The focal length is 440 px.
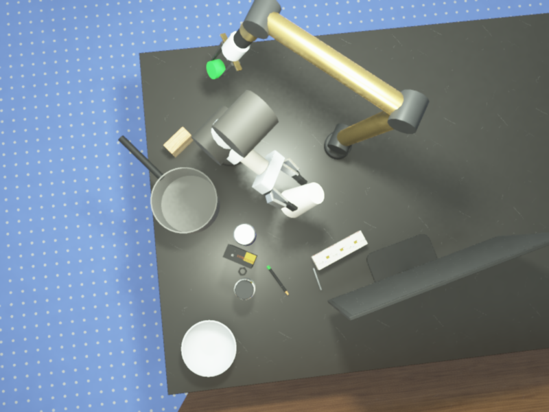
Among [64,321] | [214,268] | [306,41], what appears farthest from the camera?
[64,321]

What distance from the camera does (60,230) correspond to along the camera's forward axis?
206.3cm

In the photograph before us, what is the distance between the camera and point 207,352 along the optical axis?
137.9 centimetres

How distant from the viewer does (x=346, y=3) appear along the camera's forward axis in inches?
87.10

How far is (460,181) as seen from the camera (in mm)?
1458

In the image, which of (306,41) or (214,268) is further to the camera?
(214,268)

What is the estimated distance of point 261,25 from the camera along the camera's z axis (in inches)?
39.40

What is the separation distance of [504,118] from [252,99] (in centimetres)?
99.4

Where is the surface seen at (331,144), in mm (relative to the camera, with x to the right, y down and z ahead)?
(174, -188, 1342)

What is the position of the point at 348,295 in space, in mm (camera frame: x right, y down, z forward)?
(213, 259, 1264)

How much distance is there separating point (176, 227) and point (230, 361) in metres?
0.453

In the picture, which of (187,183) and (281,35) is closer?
(281,35)

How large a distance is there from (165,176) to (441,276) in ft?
2.724

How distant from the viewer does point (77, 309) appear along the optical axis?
6.650 ft

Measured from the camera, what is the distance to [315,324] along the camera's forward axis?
1.399 meters

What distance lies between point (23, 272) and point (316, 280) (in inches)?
57.14

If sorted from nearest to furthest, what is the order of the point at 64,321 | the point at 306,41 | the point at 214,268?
the point at 306,41
the point at 214,268
the point at 64,321

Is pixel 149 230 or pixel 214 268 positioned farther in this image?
pixel 149 230

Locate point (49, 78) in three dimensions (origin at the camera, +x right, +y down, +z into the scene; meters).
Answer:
(-1.103, -0.623, 2.140)

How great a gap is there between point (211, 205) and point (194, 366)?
0.502 metres

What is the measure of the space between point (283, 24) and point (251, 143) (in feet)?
0.958

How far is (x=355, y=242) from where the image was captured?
1.392 meters

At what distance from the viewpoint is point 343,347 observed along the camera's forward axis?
1.394m
